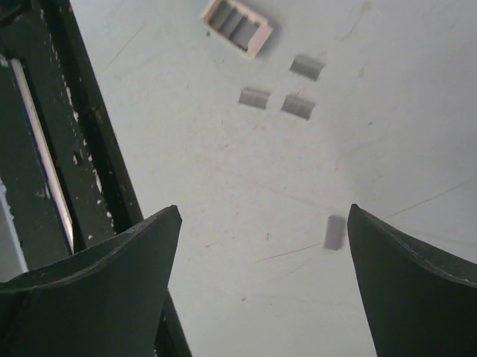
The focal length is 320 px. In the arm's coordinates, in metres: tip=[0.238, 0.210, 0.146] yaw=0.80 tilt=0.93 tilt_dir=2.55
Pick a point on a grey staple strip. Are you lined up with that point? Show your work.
Grey staple strip: at (297, 105)
Spot straight below the gripper: (299, 200)
Error right in the picture ≈ -0.003 m
Error up in the picture ≈ 0.083 m
Picture right, in the arm's axes = (cos(yaw), sin(yaw)) = (cos(0.80), sin(0.80)) = (0.697, 0.717)
Picture up, in the arm's axes = (-sin(yaw), cos(yaw)) = (-0.717, 0.697)
Move = error right × picture right + error up × picture up = -0.003 × (0.697, 0.717) + 0.083 × (-0.717, 0.697) = (-0.062, 0.056) m
Target = tip + move = (0.238, 0.210) + (-0.062, 0.056) = (0.176, 0.266) m
Distance to move = √((-0.062)² + 0.056²) = 0.084 m
Lined up (within 0.02 m)? 0.084 ≥ 0.02, so no
